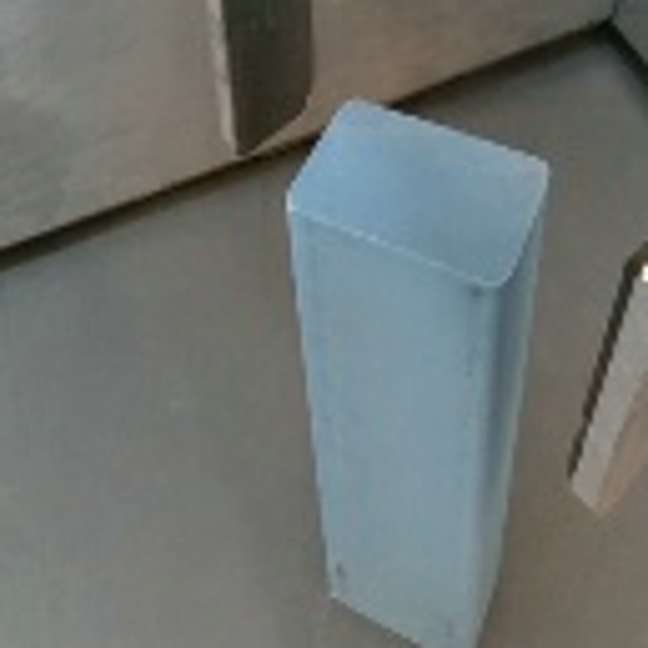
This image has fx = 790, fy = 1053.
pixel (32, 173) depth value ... 0.28 meters
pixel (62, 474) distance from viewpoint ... 0.24 meters
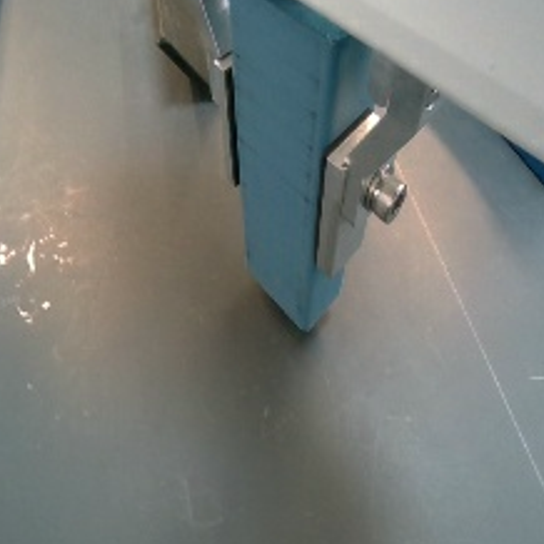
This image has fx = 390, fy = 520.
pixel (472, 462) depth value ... 0.16 meters
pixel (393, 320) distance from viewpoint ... 0.19 meters
